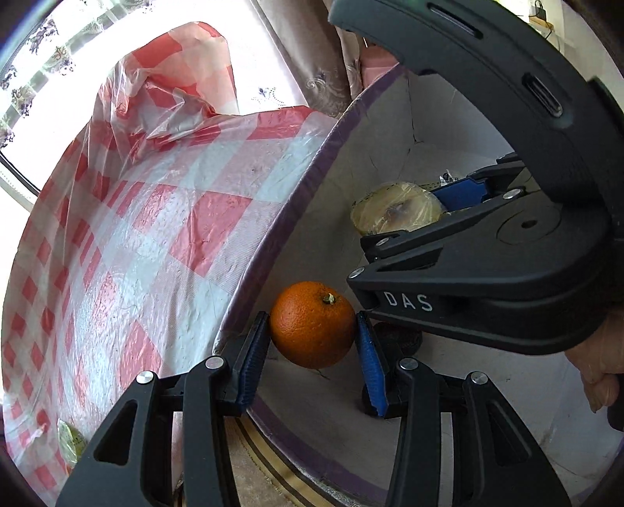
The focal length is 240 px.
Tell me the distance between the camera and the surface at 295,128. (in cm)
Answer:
16.1
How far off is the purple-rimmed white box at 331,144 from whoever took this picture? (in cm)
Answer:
13.9
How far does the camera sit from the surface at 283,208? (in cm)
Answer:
12.1
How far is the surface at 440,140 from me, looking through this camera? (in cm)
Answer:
23.8
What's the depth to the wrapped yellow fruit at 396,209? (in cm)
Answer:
15.0
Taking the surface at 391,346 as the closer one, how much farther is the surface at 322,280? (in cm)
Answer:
8.1
